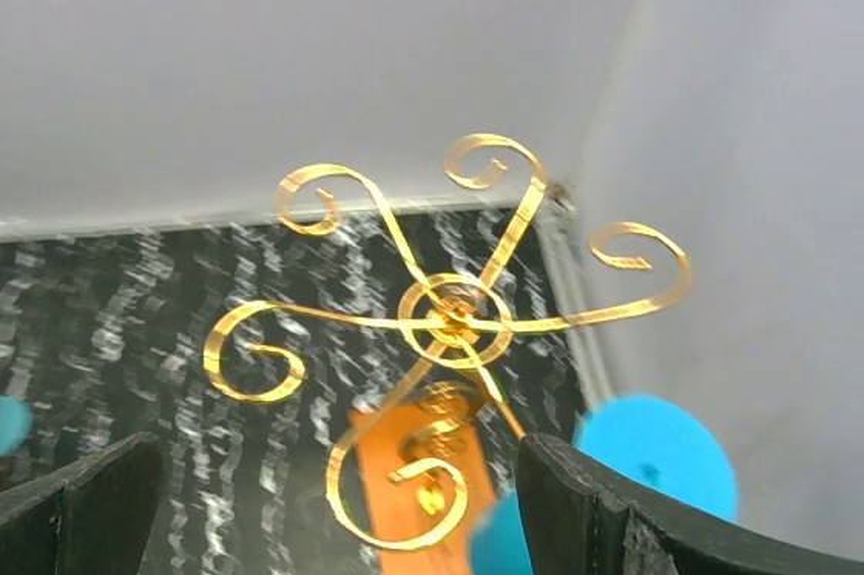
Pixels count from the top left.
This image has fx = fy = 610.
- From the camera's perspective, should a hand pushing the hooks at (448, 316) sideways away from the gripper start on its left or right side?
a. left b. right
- a
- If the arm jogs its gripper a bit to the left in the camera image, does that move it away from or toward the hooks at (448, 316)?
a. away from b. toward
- a
